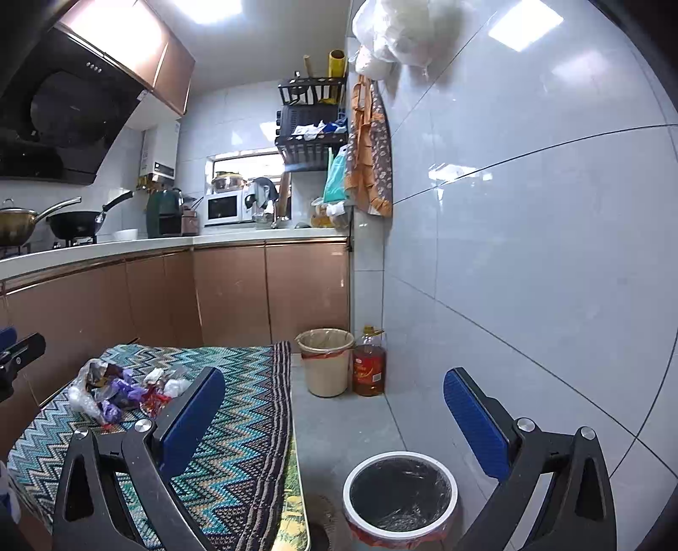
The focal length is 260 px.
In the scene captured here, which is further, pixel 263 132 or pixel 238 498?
pixel 263 132

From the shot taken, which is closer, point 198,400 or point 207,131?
point 198,400

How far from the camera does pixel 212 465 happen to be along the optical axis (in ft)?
0.93

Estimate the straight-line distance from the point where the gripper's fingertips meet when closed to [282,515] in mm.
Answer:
255

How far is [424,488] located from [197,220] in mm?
2115

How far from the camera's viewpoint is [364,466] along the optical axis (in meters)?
0.51

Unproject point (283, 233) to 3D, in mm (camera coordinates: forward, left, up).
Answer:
(1353, 274, 331)

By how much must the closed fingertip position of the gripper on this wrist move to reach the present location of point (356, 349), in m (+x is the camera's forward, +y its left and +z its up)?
(1.116, -0.103, -0.227)

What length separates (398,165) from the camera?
0.88 meters

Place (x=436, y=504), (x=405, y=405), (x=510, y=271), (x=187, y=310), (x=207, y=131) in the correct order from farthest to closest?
(x=207, y=131)
(x=187, y=310)
(x=405, y=405)
(x=436, y=504)
(x=510, y=271)

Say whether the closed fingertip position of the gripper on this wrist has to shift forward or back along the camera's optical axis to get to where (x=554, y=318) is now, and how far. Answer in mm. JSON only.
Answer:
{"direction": "forward", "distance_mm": 124}

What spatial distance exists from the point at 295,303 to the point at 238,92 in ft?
6.22

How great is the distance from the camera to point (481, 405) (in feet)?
0.25

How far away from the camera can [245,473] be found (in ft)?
0.91

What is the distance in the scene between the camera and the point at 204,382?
0.09 metres

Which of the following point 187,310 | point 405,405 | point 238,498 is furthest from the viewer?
point 187,310

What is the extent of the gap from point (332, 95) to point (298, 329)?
4.794 feet

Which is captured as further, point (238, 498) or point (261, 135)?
point (261, 135)

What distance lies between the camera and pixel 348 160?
1.04 metres

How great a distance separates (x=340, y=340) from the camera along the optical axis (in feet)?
4.38

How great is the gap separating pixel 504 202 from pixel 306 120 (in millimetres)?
1368

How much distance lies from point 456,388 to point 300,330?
4.646 feet

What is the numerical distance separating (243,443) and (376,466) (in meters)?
0.36

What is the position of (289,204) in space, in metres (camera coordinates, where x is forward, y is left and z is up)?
(1.856, 0.343, 0.682)

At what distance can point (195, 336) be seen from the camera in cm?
135.8

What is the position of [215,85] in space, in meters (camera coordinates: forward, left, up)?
(1.533, 1.034, 1.812)

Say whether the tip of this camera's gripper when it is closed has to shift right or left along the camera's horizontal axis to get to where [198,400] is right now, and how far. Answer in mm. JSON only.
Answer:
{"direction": "left", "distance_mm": 52}
